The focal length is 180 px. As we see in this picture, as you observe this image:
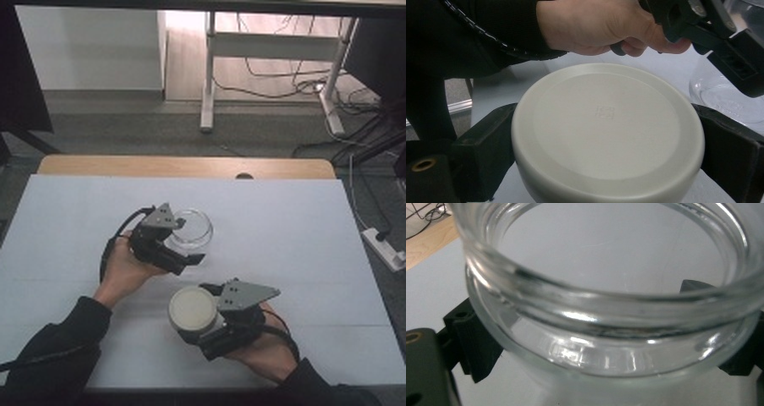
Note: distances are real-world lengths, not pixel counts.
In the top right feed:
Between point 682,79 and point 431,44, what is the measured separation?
0.322 metres

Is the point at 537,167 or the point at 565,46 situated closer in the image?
the point at 537,167

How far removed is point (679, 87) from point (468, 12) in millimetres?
272

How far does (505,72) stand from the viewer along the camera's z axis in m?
0.284

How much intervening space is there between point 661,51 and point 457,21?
20.4cm

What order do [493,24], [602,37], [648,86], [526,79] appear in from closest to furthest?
[648,86] → [602,37] → [493,24] → [526,79]

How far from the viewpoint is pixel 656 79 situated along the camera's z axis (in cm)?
9.2

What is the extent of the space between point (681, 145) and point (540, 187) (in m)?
0.051

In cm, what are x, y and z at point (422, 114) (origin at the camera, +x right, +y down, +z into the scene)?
(-31.6, 2.6, 35.5)

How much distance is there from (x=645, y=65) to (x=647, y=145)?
0.251 meters

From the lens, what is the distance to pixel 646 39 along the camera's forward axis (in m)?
0.143

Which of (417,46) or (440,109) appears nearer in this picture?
(417,46)

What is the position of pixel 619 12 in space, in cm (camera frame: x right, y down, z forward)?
(2.9, -7.3, 15.1)

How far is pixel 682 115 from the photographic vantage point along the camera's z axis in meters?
0.076

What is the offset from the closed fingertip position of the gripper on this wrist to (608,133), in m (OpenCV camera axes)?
(0.000, 0.006, -0.042)

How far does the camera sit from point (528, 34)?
7.82 inches

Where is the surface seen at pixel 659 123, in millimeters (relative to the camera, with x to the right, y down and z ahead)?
(30, 9, 74)

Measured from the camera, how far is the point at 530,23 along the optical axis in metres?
0.194

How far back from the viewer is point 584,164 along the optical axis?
0.062 meters

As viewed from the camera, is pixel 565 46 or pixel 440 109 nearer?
pixel 565 46

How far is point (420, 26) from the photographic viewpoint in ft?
0.630

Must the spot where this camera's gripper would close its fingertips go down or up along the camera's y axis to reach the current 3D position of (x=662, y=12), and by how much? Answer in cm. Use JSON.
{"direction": "up", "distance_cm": 6.0}

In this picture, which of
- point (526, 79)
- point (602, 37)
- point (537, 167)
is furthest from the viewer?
point (526, 79)

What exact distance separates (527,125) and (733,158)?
76 millimetres

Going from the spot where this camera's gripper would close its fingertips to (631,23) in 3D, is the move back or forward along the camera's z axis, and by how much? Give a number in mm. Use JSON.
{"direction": "forward", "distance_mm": 35}

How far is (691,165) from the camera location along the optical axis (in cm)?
6.1

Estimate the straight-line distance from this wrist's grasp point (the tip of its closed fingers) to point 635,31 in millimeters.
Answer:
80
